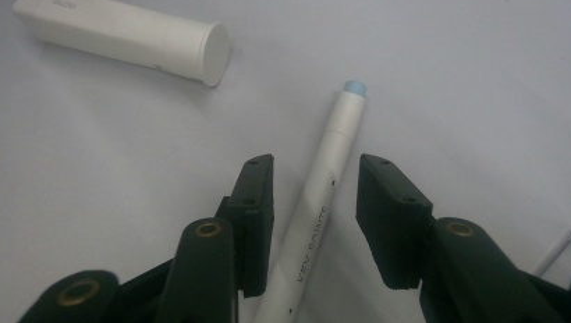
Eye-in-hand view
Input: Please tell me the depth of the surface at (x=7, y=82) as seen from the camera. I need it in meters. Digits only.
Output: 0.137
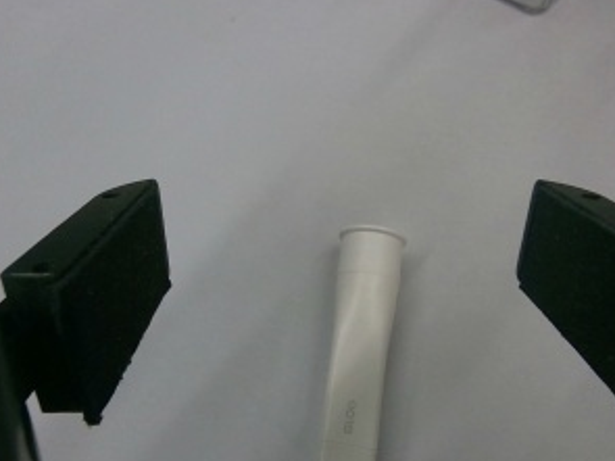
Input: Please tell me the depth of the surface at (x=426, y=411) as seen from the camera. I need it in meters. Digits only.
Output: 0.168
